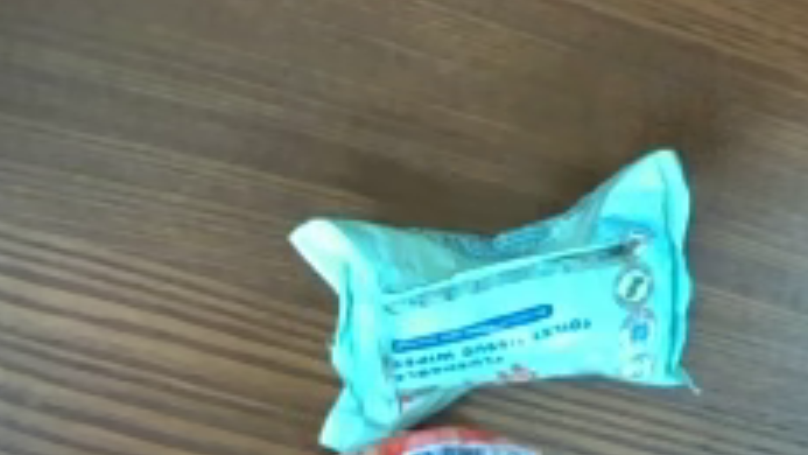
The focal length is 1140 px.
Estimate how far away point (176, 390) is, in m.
0.35
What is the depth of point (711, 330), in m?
0.40
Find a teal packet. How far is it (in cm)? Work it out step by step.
Location: (550, 299)
Edges: (338, 331), (685, 266)
Size in the image = √((685 − 338)² + (331 − 266)²) = 353 px
True size ≈ 10.7 cm
Distance = focal length × true size ÷ size in the image = 1140 × 10.7 ÷ 353 = 34.6 cm
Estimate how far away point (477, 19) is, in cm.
36.6
